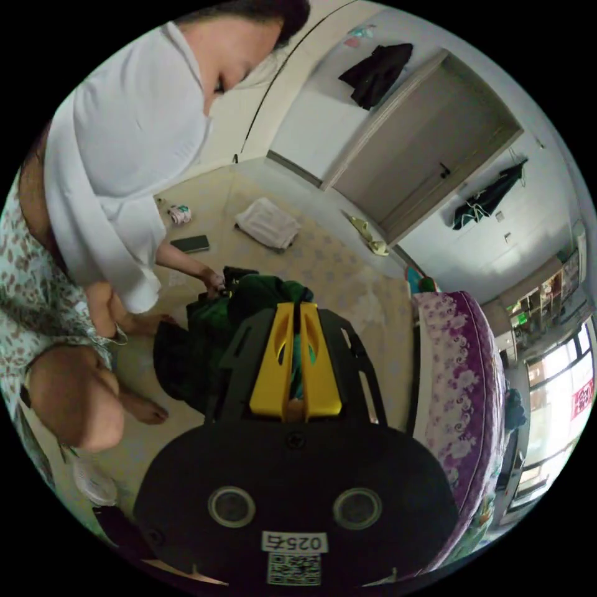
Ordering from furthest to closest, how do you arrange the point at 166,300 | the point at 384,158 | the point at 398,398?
1. the point at 384,158
2. the point at 398,398
3. the point at 166,300

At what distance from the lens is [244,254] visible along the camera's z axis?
0.906 meters

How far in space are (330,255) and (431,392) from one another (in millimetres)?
1129

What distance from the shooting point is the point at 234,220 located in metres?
0.963

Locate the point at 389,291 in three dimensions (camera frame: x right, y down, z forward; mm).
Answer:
(733, -120, 1335)

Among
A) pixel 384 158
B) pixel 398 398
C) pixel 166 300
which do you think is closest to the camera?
pixel 166 300

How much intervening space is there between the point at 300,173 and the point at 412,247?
1533 mm

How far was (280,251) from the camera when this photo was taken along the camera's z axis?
103.0cm

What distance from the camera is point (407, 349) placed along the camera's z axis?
3.566 ft

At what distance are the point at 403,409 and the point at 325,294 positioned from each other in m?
0.896

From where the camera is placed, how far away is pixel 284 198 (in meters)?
1.314

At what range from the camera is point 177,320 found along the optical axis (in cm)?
64.3

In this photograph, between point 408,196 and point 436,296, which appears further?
point 408,196

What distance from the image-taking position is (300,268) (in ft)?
3.465

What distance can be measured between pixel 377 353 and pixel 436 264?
1649 mm

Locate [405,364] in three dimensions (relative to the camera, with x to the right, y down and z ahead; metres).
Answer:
(0.710, 0.393, 1.030)

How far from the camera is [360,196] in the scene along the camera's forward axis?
180.2 cm

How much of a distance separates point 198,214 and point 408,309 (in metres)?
1.629

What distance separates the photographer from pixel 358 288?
1230 mm

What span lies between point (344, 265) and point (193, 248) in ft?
3.298

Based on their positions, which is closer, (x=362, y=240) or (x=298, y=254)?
(x=298, y=254)

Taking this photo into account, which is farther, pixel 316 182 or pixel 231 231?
pixel 316 182

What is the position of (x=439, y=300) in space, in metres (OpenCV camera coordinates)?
(1.019, -0.043, 1.045)
